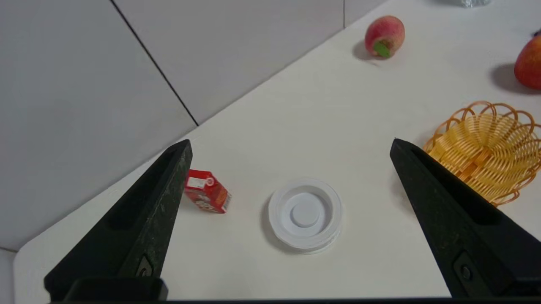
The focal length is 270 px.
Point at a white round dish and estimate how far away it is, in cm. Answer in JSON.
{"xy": [305, 204], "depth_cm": 39.9}
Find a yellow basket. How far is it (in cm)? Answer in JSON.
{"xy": [485, 147], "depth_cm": 37.5}
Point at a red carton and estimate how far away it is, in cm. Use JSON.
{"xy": [205, 191], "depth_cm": 38.1}
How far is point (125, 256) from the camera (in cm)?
6.7
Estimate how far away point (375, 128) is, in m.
0.468
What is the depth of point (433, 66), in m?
0.512
